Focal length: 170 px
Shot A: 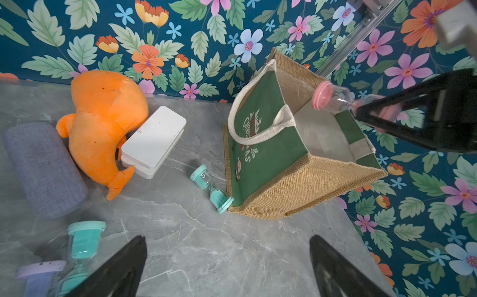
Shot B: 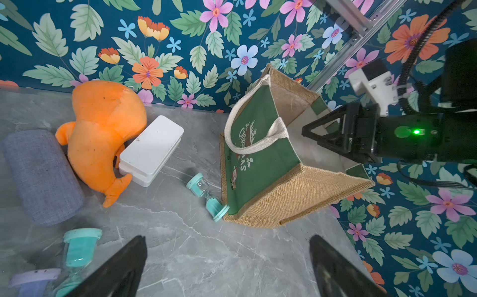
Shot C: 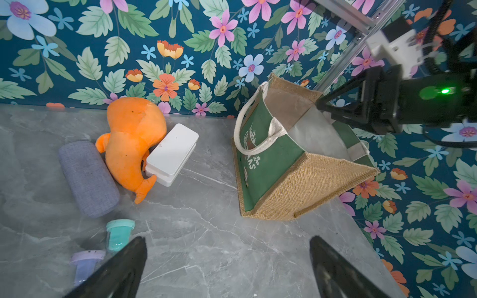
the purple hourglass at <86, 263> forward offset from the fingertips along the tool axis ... 3.5 inches
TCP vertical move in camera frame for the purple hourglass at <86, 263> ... down
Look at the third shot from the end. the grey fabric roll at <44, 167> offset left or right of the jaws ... left 10.6 inches
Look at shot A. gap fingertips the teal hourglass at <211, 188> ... 10.9 inches
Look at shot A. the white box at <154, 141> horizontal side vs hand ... left
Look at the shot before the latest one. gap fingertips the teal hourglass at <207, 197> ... 11.3 inches
